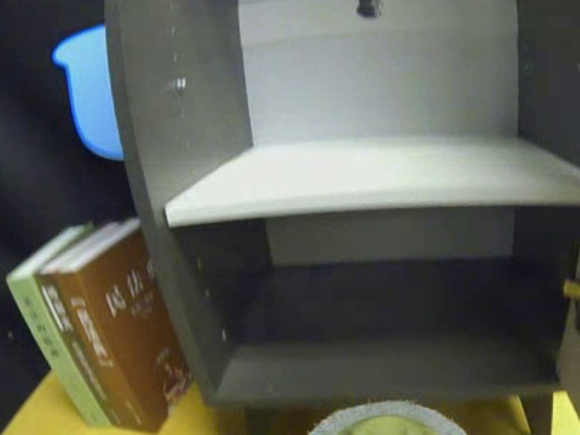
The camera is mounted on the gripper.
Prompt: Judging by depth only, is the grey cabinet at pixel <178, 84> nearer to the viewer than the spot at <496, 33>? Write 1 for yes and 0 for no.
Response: 1

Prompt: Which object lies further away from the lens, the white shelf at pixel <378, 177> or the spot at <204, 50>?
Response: The spot at <204, 50>

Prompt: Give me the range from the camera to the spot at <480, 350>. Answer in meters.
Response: Approx. 0.420 m

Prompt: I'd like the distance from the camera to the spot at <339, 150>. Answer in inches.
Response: Approx. 20.2 in

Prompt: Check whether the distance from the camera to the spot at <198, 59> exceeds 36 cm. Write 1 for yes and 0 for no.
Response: 1

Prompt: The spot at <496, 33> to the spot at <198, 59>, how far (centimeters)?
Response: Approx. 34.8 cm

